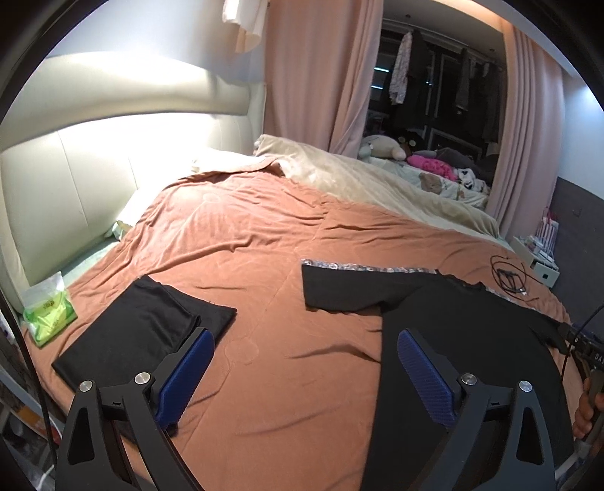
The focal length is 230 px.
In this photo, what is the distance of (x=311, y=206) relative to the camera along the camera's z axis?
0.872 metres

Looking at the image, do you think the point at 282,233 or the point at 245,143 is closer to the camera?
the point at 282,233

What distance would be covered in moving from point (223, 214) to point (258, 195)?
8.09 inches

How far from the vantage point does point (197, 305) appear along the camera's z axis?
1.274 ft

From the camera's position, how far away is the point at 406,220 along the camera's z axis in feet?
2.970

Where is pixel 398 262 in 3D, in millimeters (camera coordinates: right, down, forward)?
(286, 1, 653)

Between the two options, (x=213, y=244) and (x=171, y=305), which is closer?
(x=171, y=305)

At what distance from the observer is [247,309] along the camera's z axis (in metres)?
0.420

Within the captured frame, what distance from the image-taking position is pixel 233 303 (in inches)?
16.84

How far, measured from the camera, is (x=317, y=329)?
401 mm

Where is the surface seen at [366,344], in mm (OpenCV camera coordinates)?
(112, 144, 379)

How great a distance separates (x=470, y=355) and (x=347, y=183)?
87.2 centimetres

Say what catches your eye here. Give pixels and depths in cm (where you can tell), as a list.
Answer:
- folded black garment (140,329): 30.9 cm
- green tissue pack (47,310)
- T-shirt (453,340): 39.1 cm
- headboard (76,181)

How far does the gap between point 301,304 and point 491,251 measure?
92.4 cm

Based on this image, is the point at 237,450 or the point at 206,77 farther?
the point at 206,77

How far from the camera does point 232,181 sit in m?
0.750

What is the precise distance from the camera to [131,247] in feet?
1.542

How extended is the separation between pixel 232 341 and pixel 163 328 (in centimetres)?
12.1
